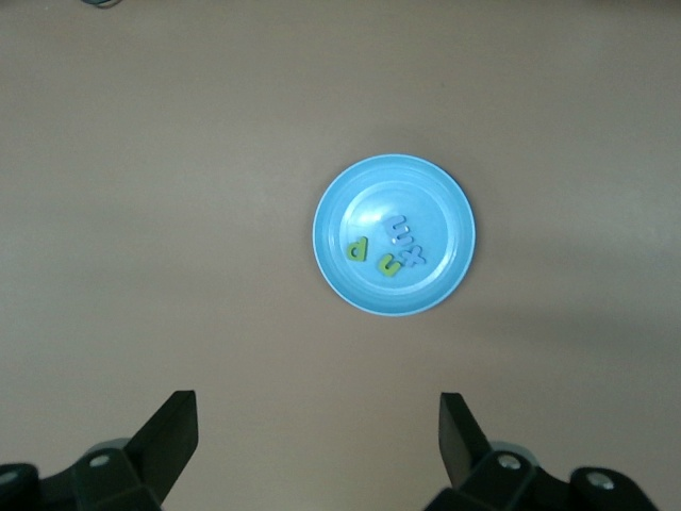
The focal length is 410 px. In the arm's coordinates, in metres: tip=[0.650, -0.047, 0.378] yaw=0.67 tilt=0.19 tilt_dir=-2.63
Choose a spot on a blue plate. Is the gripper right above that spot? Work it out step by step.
Blue plate: pixel (394, 229)
Going straight down, the gripper lands at: (391, 291)
Offset right in the image ≈ 0.005 m
Offset up in the image ≈ 0.079 m
Image right, in the arm's axes = (cos(yaw), sin(yaw)) = (cos(0.67), sin(0.67)) = (0.784, 0.621)
Image up, in the arm's axes = (-sin(yaw), cos(yaw)) = (-0.621, 0.784)
Move = offset right × image right + offset up × image up = 0.005 × (0.784, 0.621) + 0.079 × (-0.621, 0.784) = (-0.045, 0.065) m
Target = tip + move = (0.650, -0.047) + (-0.045, 0.065) = (0.605, 0.018) m
Distance to move = √((-0.045)² + 0.065²) = 0.079 m
Lined up (within 0.02 m)? 0.079 ≥ 0.02, so no
